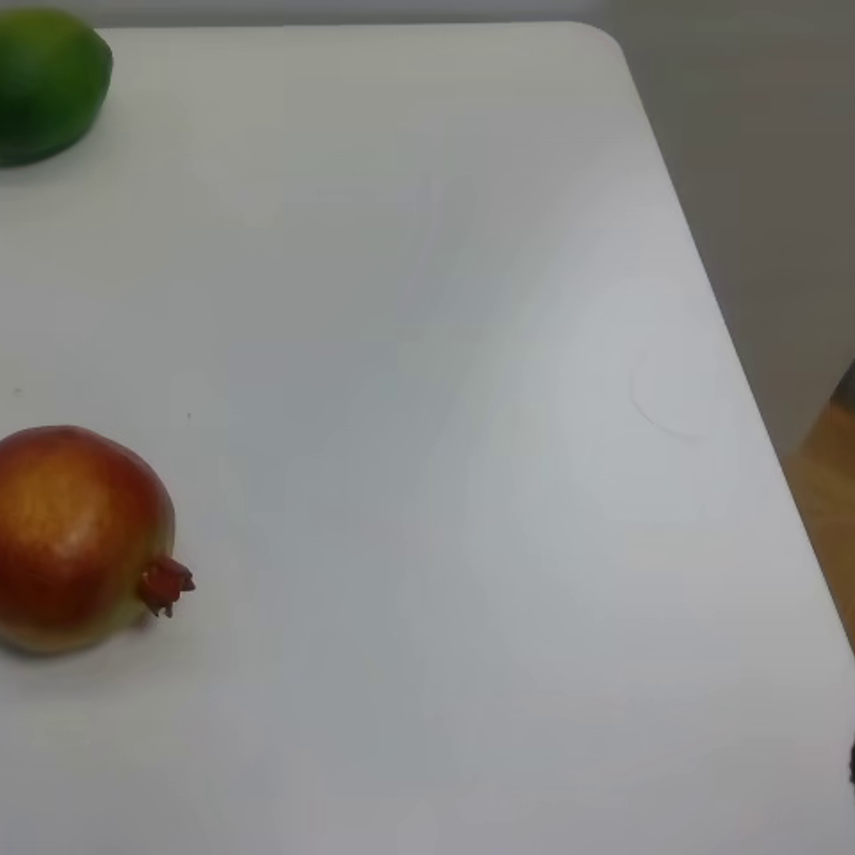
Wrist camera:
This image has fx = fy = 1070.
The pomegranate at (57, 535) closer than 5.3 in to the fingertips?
No.
